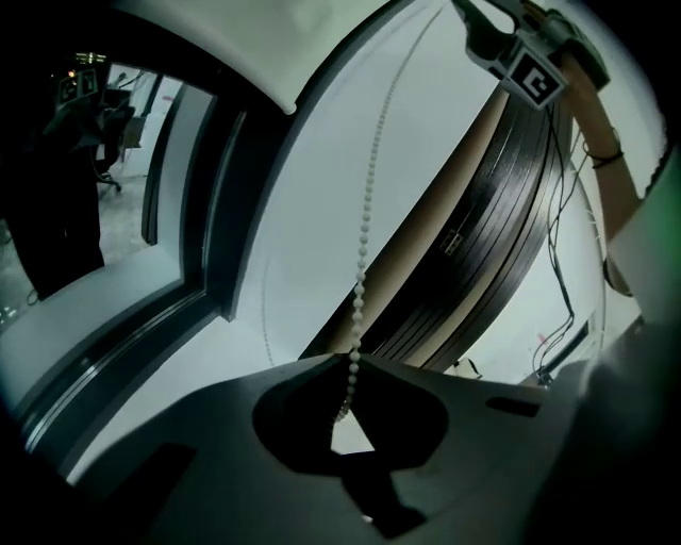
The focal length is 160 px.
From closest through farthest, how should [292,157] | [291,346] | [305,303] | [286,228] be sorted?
1. [292,157]
2. [286,228]
3. [305,303]
4. [291,346]

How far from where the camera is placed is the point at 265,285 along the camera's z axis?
42.6cm

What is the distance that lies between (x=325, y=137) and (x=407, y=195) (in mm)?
183

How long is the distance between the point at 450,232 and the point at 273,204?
0.412 meters

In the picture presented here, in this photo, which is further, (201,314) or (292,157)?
(201,314)

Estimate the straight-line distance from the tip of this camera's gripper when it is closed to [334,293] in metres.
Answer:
0.276

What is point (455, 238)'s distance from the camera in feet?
1.128

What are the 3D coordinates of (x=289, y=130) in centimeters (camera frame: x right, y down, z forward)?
(-9.2, -25.8, 22.4)

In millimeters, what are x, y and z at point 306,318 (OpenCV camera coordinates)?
(-98, 128, 443)

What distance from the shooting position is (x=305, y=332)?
18.50 inches

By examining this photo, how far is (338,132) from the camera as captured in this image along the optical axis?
0.229 m

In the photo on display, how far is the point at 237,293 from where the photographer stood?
0.453 m

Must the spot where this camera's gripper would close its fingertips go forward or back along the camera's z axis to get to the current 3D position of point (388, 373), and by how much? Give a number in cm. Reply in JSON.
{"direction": "back", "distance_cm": 4.2}

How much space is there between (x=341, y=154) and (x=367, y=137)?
0.182ft

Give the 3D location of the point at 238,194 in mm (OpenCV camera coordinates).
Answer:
(-225, -175, 297)

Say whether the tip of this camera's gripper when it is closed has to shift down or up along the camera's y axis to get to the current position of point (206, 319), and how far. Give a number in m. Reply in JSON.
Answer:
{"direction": "down", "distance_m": 0.104}

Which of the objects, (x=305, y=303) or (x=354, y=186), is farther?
(x=305, y=303)

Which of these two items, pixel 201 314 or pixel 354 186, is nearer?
pixel 354 186

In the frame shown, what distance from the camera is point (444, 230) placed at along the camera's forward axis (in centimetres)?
33.9

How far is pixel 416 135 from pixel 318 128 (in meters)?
0.173

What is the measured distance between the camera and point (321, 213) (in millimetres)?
306

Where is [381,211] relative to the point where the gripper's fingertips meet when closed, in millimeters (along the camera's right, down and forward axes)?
(69, -173, 180)

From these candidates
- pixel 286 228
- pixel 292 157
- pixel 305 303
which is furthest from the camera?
pixel 305 303

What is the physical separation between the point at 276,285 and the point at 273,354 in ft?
0.951

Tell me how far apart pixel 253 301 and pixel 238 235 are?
219mm

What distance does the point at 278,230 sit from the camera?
340 mm

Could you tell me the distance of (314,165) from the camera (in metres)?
0.263
